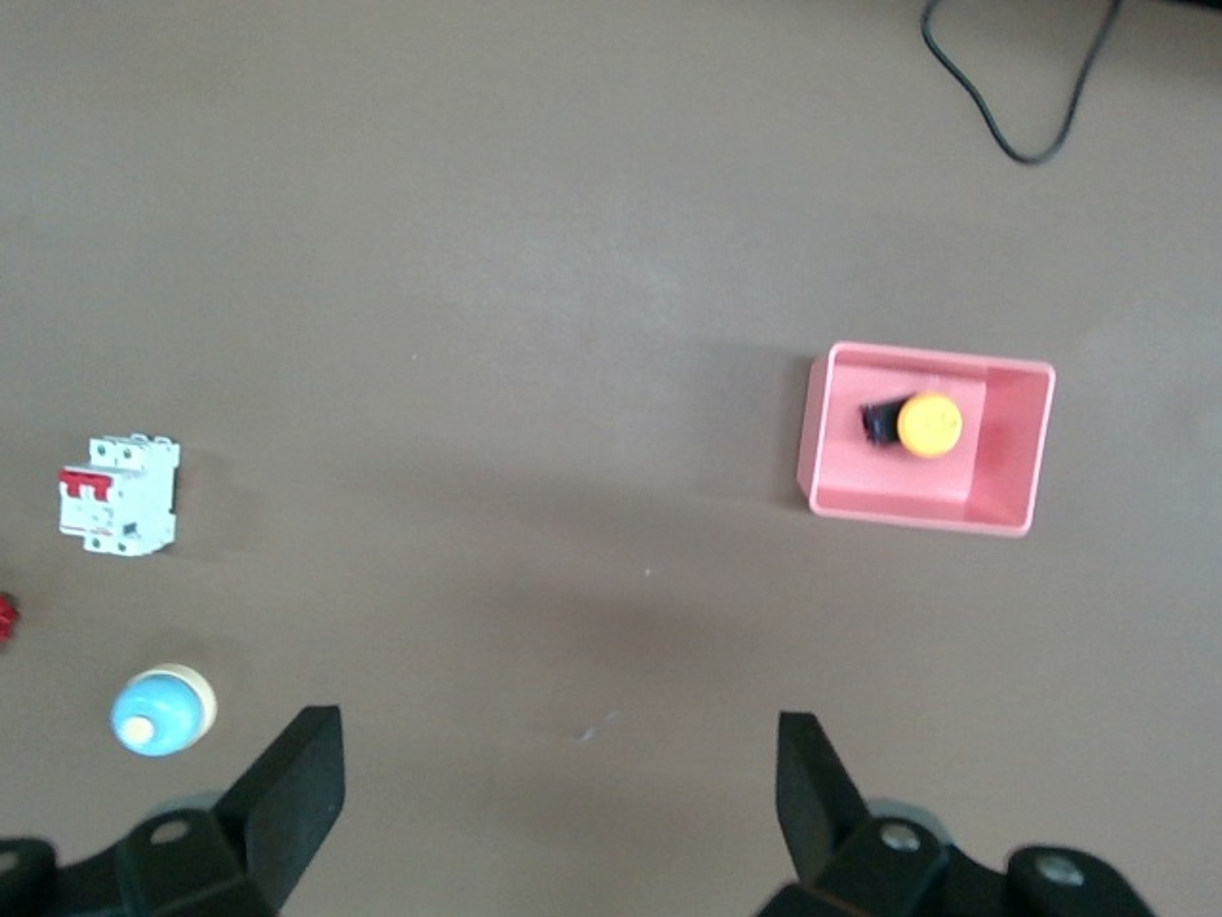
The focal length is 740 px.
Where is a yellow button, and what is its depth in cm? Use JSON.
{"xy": [930, 421], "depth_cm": 45.2}
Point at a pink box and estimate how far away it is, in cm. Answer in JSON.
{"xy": [978, 488], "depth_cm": 53.0}
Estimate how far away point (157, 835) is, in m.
0.104
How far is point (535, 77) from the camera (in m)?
0.509
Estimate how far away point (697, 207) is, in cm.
51.9
